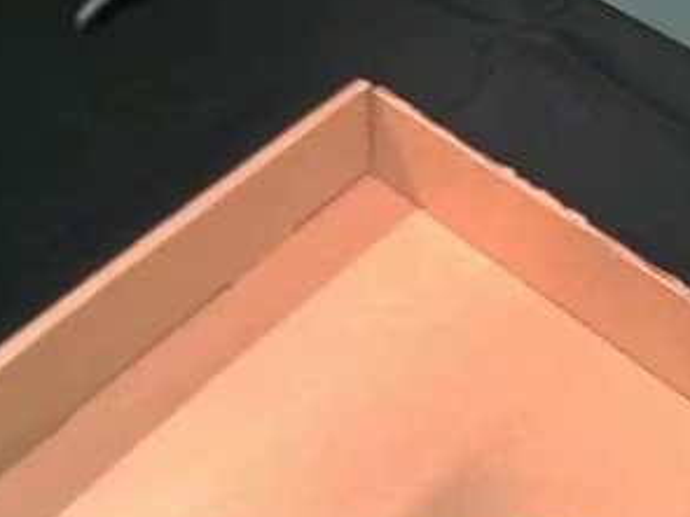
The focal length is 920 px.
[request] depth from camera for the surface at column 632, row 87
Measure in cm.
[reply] 34.0
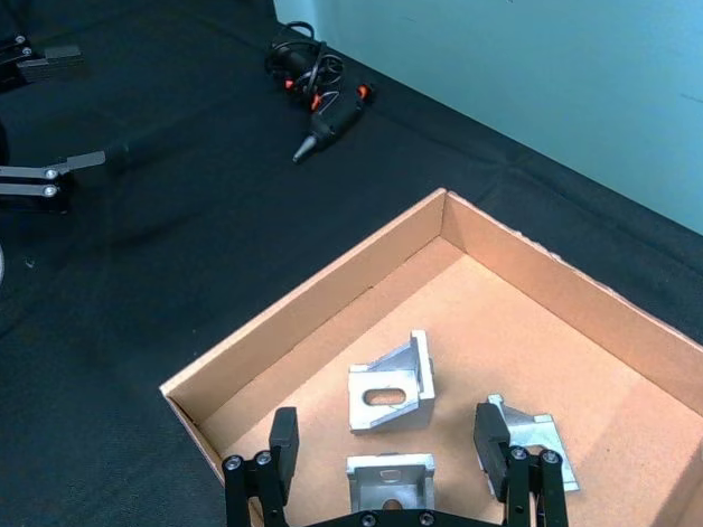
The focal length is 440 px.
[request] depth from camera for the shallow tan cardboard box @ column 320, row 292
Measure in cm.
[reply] 24.8
